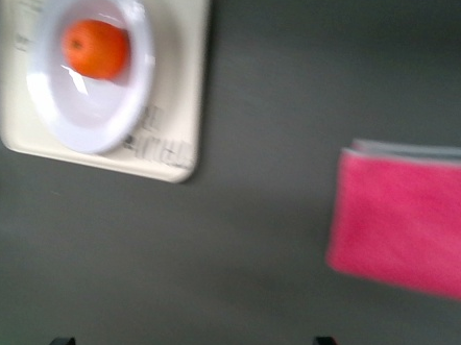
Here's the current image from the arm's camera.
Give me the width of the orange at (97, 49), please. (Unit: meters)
0.08 m
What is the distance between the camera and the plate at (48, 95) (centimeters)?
59 cm
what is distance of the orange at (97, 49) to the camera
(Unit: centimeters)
46 cm
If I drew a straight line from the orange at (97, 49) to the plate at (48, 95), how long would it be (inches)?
6 in
